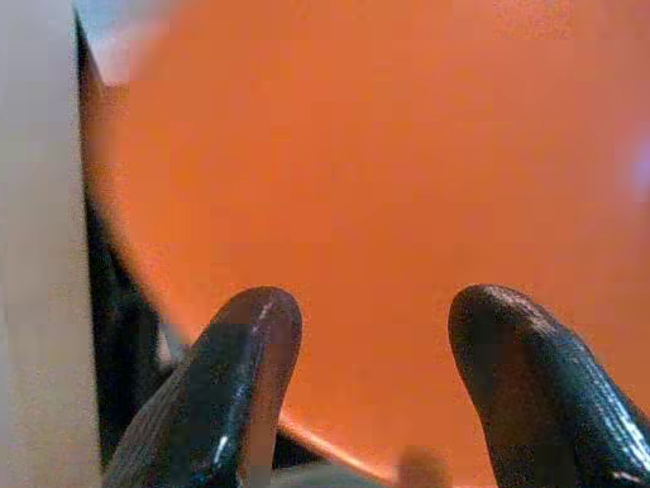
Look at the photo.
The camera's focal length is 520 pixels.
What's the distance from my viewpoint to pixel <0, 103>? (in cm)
46.8 centimeters.
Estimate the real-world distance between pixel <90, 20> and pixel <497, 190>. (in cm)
47.8 centimeters.
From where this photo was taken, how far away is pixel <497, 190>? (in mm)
159 millimeters.
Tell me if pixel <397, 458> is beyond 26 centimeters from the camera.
No.
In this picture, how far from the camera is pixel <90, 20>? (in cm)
49.8 centimeters.
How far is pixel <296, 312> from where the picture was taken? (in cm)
10.6 centimeters.
